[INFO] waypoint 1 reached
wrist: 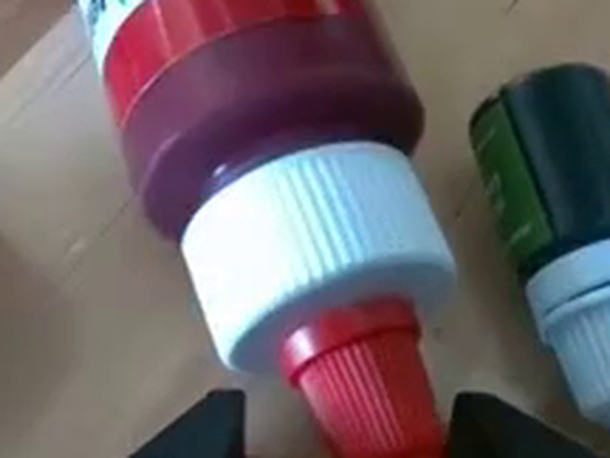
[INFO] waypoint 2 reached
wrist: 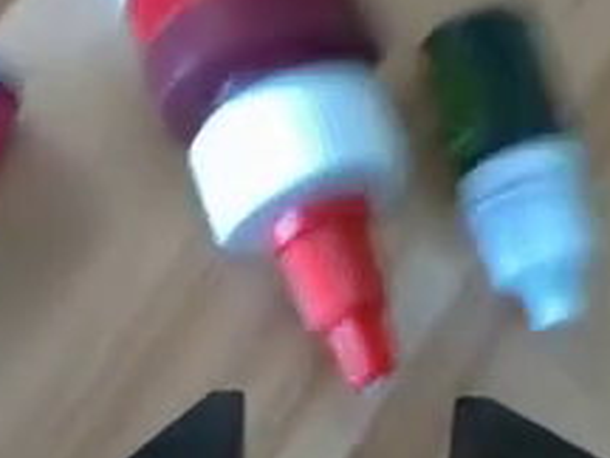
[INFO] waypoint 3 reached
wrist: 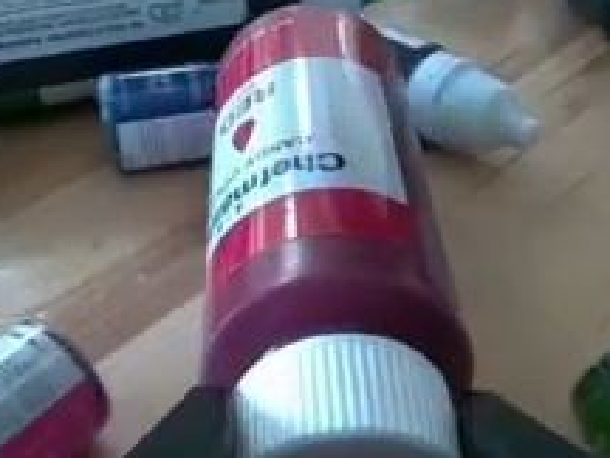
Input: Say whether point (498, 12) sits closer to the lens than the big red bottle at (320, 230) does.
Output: Nope.
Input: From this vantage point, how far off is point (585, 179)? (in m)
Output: Roughly 0.185 m.
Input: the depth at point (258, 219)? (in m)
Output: Roughly 0.121 m.
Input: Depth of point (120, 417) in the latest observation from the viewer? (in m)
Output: Roughly 0.136 m.
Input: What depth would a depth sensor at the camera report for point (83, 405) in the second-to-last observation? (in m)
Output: Roughly 0.138 m.
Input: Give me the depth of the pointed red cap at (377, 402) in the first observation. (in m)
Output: Roughly 0.092 m.
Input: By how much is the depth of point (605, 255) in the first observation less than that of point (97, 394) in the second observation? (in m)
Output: 0.032 m.
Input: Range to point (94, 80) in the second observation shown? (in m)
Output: Roughly 0.156 m.
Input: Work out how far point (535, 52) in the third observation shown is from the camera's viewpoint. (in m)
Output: Roughly 0.228 m.
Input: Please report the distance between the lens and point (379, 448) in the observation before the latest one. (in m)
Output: Roughly 0.140 m.
